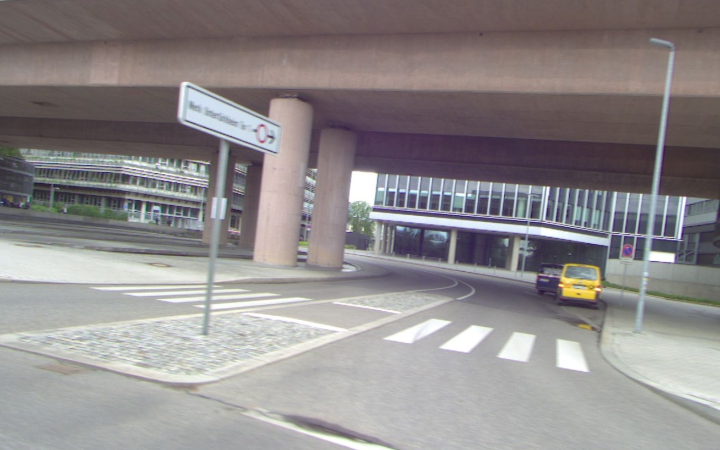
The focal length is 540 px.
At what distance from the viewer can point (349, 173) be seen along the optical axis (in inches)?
1179

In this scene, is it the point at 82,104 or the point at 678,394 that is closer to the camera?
the point at 678,394

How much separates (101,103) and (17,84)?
171 inches

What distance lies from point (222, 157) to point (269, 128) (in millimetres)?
38695

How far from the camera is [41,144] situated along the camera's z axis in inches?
2357

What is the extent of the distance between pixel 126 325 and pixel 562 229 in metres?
62.8

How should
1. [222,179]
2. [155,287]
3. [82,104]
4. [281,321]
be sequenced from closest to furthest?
[281,321]
[155,287]
[82,104]
[222,179]

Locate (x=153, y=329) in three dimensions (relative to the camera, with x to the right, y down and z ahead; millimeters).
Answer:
(-3009, 1478, 8097)

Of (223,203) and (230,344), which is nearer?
(230,344)

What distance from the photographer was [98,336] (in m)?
7.16

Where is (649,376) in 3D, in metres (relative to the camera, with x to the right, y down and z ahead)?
(4.81, 2.41, 8.55)

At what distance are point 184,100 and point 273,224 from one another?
1803 cm

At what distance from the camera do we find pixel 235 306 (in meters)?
11.6

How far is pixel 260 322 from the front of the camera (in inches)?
379

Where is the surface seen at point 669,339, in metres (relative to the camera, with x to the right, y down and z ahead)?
(8.71, 3.07, 14.50)

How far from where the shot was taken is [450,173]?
41269 millimetres

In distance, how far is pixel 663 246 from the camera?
211ft

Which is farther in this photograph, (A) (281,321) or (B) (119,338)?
(A) (281,321)

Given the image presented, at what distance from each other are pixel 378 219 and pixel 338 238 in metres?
44.5

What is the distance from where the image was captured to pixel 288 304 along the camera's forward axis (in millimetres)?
12780

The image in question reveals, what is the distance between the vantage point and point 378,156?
3976cm

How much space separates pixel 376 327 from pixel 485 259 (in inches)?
2627

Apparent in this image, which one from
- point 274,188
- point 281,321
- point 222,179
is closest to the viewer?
point 281,321
